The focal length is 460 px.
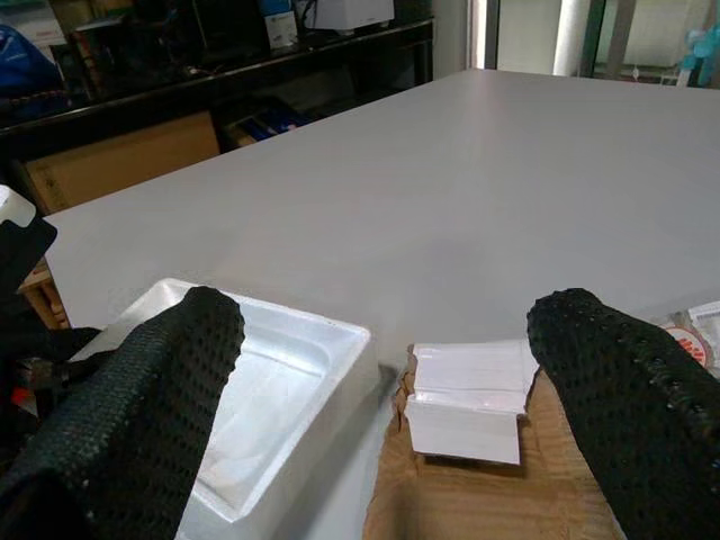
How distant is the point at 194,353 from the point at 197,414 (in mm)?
10

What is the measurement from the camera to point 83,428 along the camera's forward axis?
5.8 centimetres

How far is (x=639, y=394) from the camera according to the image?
67mm

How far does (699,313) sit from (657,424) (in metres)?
0.193

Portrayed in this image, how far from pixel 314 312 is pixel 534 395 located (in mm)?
137

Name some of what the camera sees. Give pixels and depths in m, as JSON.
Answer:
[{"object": "folded white paper", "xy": [468, 407], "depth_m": 0.190}]

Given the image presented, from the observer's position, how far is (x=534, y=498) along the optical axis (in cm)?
16.6

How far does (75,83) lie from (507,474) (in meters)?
1.256

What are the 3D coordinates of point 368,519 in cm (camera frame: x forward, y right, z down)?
(16.9, 0.4, 9.3)

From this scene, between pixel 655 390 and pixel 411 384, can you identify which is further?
pixel 411 384

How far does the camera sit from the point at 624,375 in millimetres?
71

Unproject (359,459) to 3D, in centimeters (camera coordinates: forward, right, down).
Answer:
(19.3, 0.0, 8.1)

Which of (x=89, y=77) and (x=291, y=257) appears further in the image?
(x=89, y=77)

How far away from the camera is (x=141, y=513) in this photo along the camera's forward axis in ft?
0.207

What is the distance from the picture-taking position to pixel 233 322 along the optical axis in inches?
3.78

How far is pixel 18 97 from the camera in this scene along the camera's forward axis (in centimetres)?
105.0

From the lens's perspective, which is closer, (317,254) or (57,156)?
(317,254)

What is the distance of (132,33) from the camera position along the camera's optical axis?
109.5 centimetres
